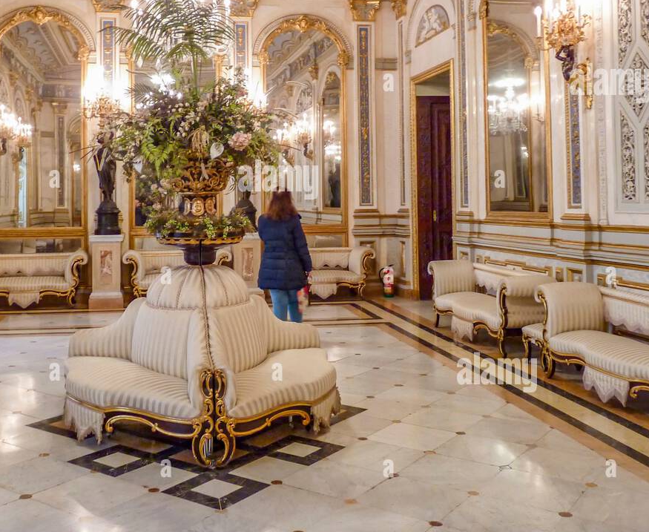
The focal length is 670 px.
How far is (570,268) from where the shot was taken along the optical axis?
6401mm

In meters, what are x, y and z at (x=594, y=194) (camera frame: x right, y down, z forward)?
(2.39, -0.65, 6.07)

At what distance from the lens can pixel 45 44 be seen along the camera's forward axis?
9.85m

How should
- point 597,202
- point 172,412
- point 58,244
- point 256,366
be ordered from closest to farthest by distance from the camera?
point 172,412 → point 256,366 → point 597,202 → point 58,244

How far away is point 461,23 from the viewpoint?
834 centimetres

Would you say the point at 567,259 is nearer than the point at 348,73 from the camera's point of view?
Yes

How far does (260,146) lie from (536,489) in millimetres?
2357

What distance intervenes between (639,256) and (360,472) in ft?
10.6

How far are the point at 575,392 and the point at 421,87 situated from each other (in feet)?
19.8

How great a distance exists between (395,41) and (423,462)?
8197 millimetres

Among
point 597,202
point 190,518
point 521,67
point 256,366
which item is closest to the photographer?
point 190,518

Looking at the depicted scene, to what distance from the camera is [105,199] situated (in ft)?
30.9

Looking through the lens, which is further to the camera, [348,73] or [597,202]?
[348,73]

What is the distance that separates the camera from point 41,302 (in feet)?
31.2

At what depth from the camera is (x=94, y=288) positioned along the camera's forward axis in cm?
925

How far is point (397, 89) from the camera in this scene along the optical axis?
1046 cm

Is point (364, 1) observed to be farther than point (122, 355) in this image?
Yes

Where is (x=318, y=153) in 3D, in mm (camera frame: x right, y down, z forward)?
(-106, -1950, 11436)

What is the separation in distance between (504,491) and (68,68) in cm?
902

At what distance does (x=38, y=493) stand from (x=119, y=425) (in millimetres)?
1054

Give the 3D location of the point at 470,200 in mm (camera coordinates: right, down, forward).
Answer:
(1805, -819, 8398)

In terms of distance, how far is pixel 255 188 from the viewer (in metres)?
10.5

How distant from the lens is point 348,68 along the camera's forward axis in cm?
1043
